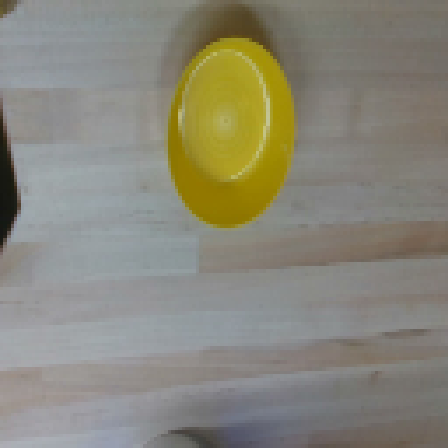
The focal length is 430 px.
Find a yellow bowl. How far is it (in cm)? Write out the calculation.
Position in the image: (232, 131)
Opposite edges: (169, 133), (292, 133)
Size in the image = 292 − 169 = 123 px
Physical size ≈ 11.1 cm
Depth = focal length × physical size ÷ size in the image = 430 × 11.1 ÷ 123 = 38.8 cm
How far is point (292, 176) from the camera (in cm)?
44.1
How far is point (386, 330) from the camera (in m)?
0.528
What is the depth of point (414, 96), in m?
0.439
